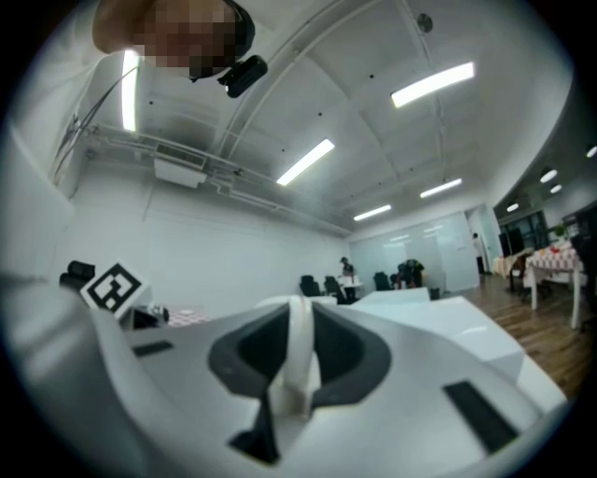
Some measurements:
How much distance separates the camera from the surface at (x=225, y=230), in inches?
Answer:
116.4 in
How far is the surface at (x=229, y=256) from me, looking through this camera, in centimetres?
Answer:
282.8 cm
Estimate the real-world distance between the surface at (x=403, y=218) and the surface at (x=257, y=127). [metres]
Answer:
5.191 m
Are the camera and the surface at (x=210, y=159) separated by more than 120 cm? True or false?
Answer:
true
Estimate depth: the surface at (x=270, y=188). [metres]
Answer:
3.704 m
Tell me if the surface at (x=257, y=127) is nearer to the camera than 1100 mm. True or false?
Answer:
false
